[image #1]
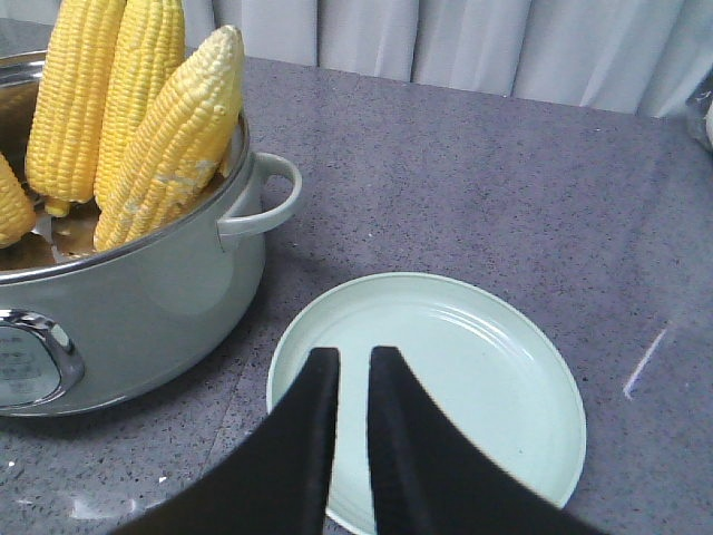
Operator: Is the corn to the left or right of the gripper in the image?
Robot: left
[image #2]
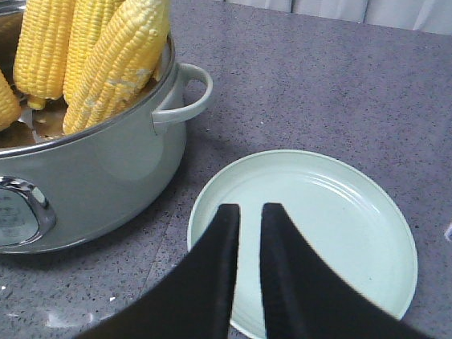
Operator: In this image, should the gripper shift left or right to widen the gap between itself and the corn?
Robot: right
